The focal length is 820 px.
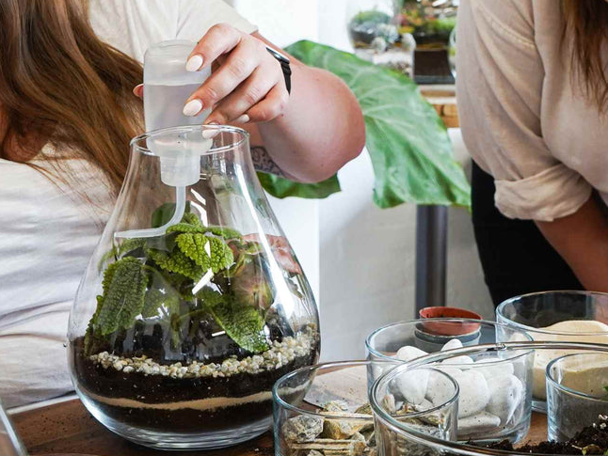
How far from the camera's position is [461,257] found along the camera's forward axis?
8.42 ft

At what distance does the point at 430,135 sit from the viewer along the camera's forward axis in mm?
1936

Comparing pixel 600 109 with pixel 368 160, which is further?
pixel 368 160

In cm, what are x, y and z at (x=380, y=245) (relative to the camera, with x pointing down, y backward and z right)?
(5, -237, 22)

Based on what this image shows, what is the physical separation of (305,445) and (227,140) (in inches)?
8.3

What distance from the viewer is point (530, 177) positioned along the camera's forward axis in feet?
4.05

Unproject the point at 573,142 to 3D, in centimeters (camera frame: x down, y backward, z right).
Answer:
(-12, -116, 38)

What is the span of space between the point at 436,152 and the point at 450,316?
1240 mm

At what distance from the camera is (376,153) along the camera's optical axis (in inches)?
73.5

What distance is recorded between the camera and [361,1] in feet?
7.09

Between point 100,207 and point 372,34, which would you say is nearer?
point 100,207

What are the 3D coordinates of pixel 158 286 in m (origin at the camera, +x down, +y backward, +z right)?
(0.04, -0.53, -0.09)

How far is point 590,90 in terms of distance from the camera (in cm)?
112

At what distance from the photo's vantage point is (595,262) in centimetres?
125

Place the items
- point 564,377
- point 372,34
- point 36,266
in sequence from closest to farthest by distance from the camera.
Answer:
point 564,377 → point 36,266 → point 372,34

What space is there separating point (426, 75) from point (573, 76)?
3.91 feet

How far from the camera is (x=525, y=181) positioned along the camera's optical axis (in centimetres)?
123

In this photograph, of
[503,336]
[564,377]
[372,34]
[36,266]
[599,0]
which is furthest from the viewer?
[372,34]

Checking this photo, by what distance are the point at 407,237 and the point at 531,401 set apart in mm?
1935

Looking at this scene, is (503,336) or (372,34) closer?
(503,336)

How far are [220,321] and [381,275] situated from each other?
1890mm

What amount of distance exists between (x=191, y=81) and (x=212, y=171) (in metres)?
0.11

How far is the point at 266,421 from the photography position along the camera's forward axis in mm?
571
